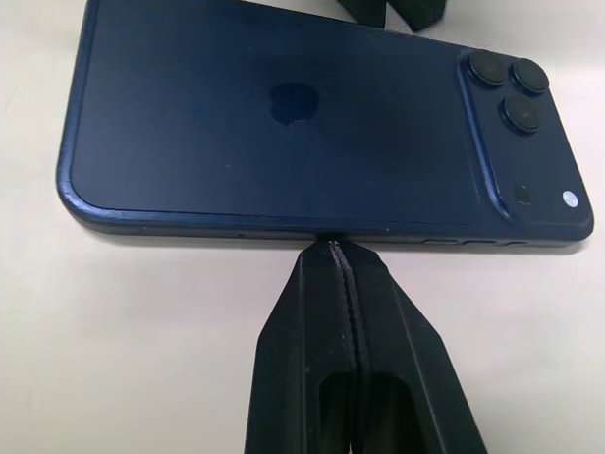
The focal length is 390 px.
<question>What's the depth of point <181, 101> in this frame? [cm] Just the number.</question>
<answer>9.7</answer>
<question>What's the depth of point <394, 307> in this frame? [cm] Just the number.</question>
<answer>6.7</answer>
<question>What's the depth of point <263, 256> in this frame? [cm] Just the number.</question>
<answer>9.6</answer>
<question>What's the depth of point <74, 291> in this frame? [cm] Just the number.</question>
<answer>8.6</answer>
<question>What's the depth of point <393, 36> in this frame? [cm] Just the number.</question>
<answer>12.5</answer>
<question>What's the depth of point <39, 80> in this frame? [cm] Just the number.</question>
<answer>9.8</answer>
